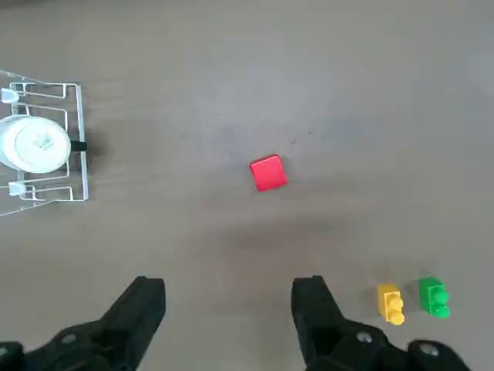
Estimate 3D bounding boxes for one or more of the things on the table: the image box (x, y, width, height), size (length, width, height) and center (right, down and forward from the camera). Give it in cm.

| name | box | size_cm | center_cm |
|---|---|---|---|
| yellow toy brick | [377, 284, 27, 41] | [6.5, 3.7, 4.2] | [29.0, 23.8, 59.6] |

